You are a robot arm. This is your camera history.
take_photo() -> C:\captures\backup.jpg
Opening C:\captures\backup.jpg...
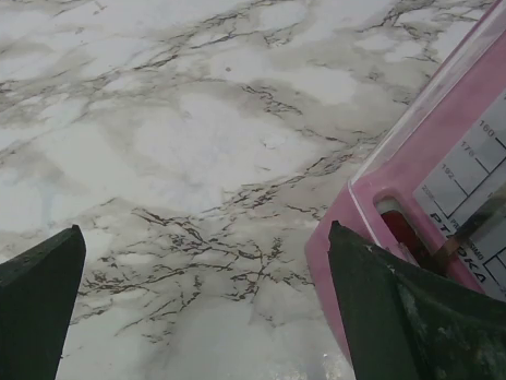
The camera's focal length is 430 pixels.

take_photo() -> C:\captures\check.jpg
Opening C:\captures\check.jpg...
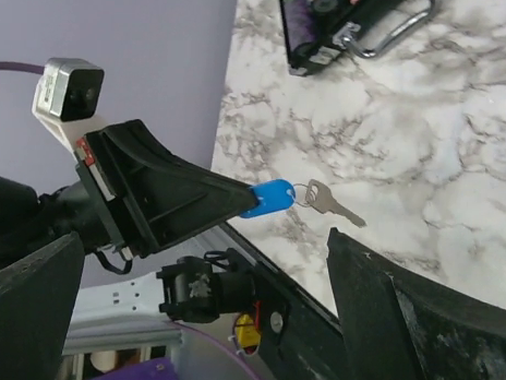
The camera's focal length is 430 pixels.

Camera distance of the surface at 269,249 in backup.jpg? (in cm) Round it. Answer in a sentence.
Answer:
From the lens, the surface at 269,249 in backup.jpg is about 21 cm away.
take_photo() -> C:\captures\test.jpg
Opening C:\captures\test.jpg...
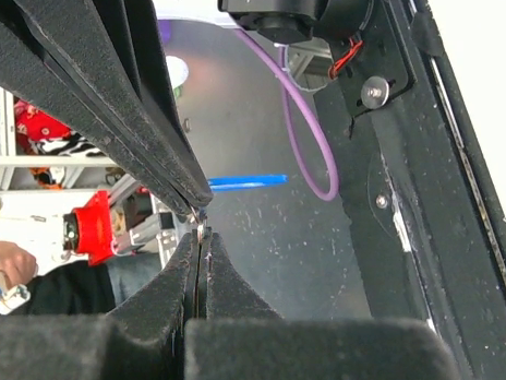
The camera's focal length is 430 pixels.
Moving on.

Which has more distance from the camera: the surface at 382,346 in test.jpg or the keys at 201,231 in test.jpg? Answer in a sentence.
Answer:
When the keys at 201,231 in test.jpg and the surface at 382,346 in test.jpg are compared by camera distance, the farther is the keys at 201,231 in test.jpg.
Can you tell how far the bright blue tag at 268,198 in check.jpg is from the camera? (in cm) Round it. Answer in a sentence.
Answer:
The bright blue tag at 268,198 in check.jpg sits 30 cm from the camera.
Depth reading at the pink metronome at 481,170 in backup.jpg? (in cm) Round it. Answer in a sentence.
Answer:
From the lens, the pink metronome at 481,170 in backup.jpg is about 12 cm away.
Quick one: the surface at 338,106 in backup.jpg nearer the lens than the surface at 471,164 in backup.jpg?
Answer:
Nope
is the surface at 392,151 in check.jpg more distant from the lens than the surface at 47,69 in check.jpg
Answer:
Yep
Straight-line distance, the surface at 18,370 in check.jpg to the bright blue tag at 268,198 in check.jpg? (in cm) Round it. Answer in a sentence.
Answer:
As the crow flies, the surface at 18,370 in check.jpg to the bright blue tag at 268,198 in check.jpg is 22 cm.
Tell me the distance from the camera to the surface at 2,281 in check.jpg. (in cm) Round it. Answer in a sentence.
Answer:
Measured from the camera, the surface at 2,281 in check.jpg is 9 cm away.
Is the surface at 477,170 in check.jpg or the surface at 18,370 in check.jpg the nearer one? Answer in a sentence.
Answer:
Comparing the surface at 477,170 in check.jpg and the surface at 18,370 in check.jpg, the smaller distance from the camera belongs to the surface at 18,370 in check.jpg.
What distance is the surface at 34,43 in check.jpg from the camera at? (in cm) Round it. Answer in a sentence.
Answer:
The camera's distance to the surface at 34,43 in check.jpg comes out to 69 cm.
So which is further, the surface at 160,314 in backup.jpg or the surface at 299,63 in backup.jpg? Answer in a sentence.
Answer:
Looking at the surface at 160,314 in backup.jpg and the surface at 299,63 in backup.jpg, the one further back is the surface at 299,63 in backup.jpg.
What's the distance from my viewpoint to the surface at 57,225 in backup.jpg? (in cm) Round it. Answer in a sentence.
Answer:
Relative to the camera, the surface at 57,225 in backup.jpg sits at a depth of 22 cm.
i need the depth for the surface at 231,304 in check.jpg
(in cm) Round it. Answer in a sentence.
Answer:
The surface at 231,304 in check.jpg appears at a camera distance of 63 cm.
